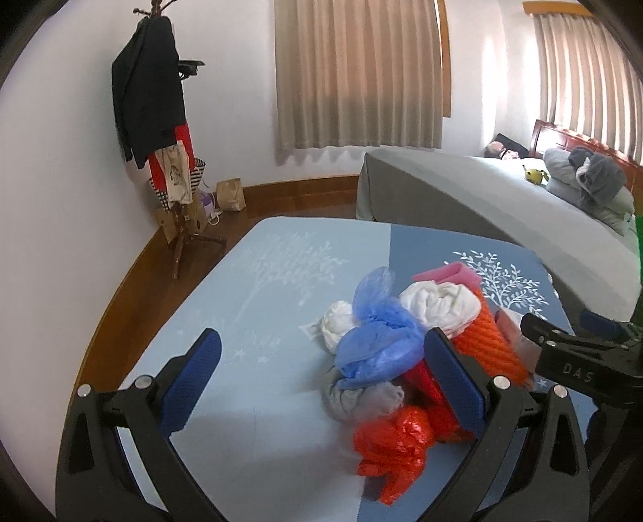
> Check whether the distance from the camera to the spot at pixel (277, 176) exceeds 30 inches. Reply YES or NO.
YES
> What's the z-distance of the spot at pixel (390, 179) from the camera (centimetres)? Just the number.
134.1
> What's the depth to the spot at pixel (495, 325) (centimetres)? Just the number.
18.0
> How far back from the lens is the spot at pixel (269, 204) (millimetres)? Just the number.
2067
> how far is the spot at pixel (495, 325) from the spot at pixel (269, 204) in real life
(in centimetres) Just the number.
207.1
